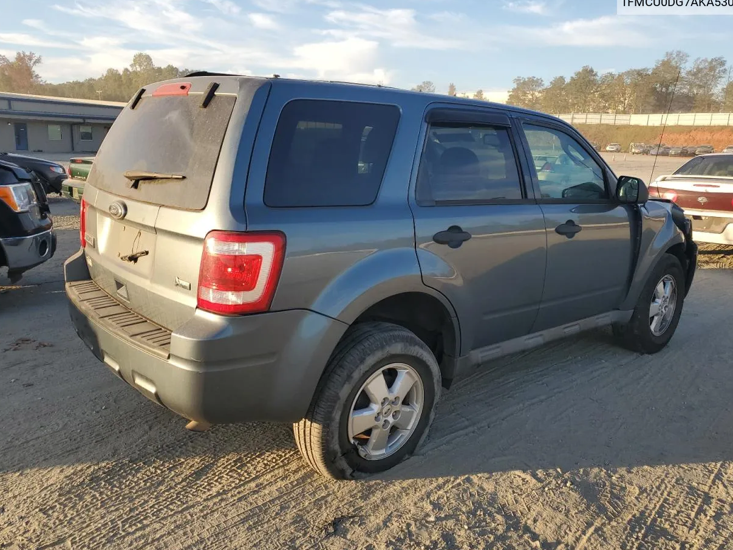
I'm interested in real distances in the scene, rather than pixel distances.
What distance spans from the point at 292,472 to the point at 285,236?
4.32ft

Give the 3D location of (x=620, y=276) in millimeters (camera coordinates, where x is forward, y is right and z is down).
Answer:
(4440, 1905, 9)

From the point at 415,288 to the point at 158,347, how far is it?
4.12 ft

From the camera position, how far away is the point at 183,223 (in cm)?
258

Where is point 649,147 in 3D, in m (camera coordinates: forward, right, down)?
(59.54, 28.42, -12.81)

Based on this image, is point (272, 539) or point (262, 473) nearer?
point (272, 539)

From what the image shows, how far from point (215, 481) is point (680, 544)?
2202mm

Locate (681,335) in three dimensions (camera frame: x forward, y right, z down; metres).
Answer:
(5.54, 2.95, 0.57)

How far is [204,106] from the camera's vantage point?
275cm

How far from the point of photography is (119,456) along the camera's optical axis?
10.4 feet

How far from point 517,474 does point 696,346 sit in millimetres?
3029

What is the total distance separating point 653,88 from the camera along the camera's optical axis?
60.7 metres

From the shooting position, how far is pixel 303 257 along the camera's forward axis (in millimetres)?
2570

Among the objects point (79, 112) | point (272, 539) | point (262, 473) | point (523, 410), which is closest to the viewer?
point (272, 539)

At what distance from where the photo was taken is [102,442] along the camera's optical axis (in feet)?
10.8

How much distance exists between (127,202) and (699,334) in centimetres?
513

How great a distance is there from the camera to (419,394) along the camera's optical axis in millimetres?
3195

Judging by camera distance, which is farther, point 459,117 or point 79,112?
point 79,112

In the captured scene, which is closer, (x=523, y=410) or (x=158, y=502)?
(x=158, y=502)

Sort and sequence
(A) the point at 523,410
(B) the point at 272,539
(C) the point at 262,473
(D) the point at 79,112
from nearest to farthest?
(B) the point at 272,539 < (C) the point at 262,473 < (A) the point at 523,410 < (D) the point at 79,112

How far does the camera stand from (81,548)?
248 centimetres

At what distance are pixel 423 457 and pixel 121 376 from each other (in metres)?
1.63

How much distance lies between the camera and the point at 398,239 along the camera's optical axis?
9.63 ft
